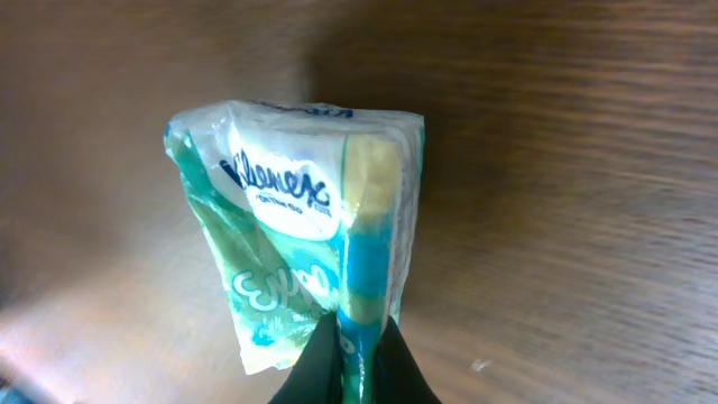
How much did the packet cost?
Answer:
Can't tell from the photo
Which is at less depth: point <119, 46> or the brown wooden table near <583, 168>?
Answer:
The brown wooden table near <583, 168> is closer.
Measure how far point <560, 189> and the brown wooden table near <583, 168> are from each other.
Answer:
Around 0.6 cm.
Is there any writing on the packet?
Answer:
Yes, there is writing printed on the packet.
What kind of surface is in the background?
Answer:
A brown wooden surface
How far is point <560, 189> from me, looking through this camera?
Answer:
It's 7.5 cm away.
